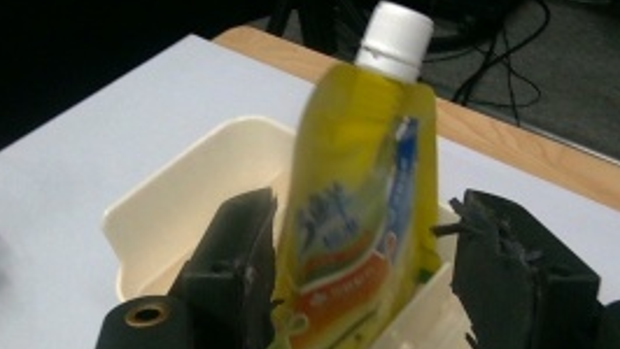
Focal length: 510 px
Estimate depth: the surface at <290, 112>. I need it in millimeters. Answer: 498 mm
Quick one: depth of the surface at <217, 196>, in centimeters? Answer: 34.9 cm
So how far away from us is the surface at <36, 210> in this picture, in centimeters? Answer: 45.4 cm
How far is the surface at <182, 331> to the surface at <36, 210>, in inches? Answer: 17.8 in
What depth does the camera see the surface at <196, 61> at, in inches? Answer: 23.4 in
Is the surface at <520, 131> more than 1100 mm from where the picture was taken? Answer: Nope
